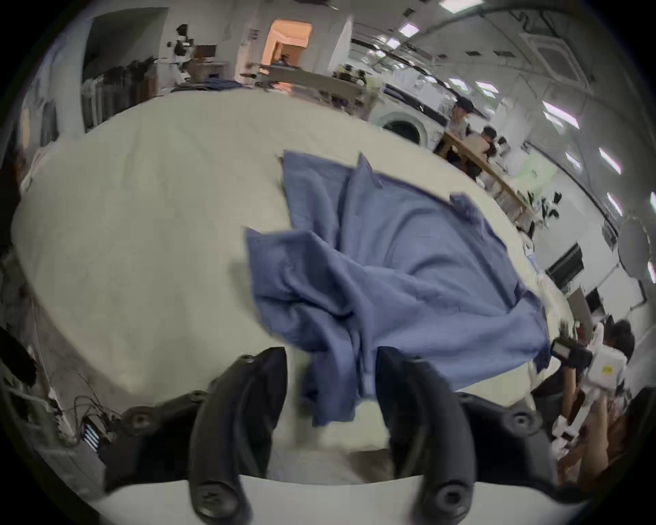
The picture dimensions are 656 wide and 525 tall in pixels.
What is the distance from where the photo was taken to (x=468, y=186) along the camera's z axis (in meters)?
0.76

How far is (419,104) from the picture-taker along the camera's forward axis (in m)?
1.00

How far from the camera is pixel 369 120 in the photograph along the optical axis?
1179 millimetres

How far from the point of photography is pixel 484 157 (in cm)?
163.7

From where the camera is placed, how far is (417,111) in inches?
41.21

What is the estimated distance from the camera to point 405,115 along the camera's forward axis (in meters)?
1.09

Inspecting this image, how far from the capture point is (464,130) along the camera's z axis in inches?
61.46

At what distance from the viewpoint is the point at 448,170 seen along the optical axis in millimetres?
762
